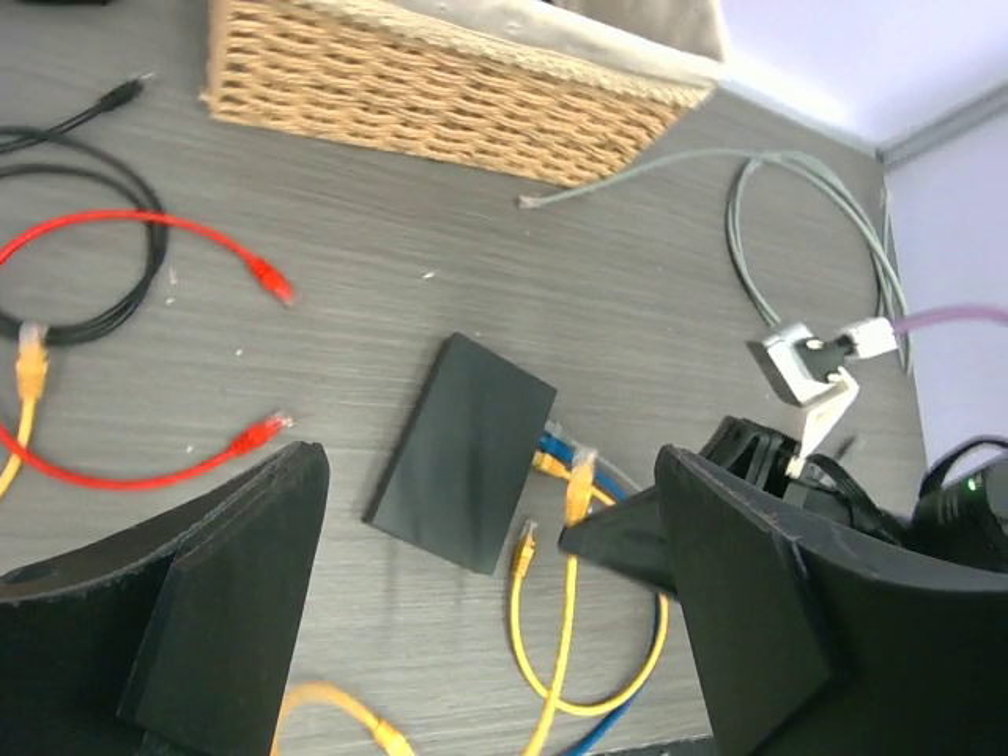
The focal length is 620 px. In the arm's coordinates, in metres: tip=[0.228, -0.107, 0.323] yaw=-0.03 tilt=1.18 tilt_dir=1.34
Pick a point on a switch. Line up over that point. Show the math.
Switch: at (465, 449)
Going straight down, the gripper lands at: (295, 512)
Gap right in the picture ≈ 0.115 m
Gap up in the picture ≈ 0.047 m
Picture right, in the arm's axes = (cos(yaw), sin(yaw)) = (cos(-0.03), sin(-0.03)) = (1.000, -0.030)
Picture up, in the arm's axes = (-sin(yaw), cos(yaw)) = (0.030, 1.000)
Move = gap right × picture right + gap up × picture up = 0.115 × (1.000, -0.030) + 0.047 × (0.030, 1.000) = (0.116, 0.044) m
Goal = tip + move = (0.228, -0.107) + (0.116, 0.044) = (0.344, -0.063) m
Length of the move = √(0.116² + 0.044²) = 0.124 m
Lined up already (within 0.02 m)? 0.124 ≥ 0.02, so no
